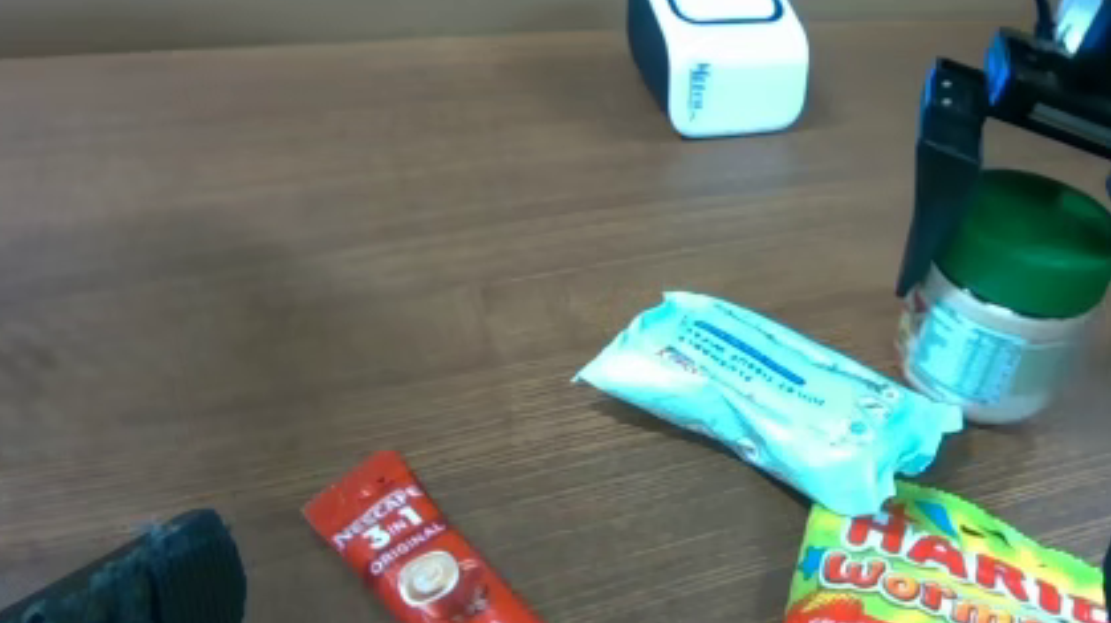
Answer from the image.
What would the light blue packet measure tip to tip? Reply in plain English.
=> Measured end to end, the light blue packet is approximately 12 centimeters.
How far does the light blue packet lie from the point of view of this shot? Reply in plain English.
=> The camera depth at the light blue packet is 32 centimeters.
